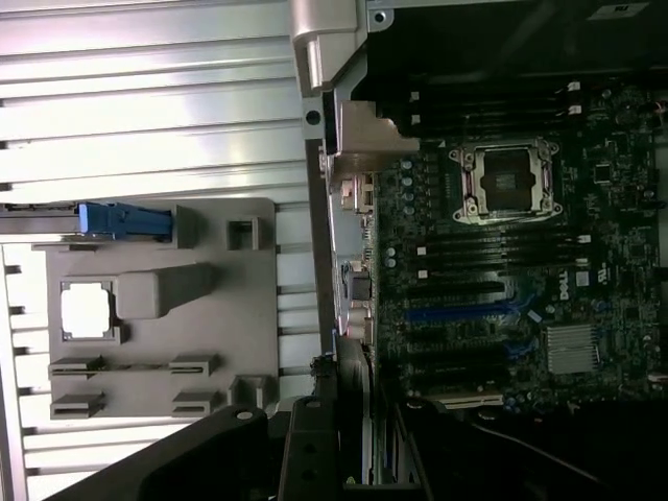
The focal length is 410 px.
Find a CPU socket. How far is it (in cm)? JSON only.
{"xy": [506, 174], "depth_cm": 37.2}
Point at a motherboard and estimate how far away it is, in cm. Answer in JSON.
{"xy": [514, 239], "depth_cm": 37.5}
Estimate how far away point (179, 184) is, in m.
0.39
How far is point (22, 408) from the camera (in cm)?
40.1
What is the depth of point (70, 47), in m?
0.39
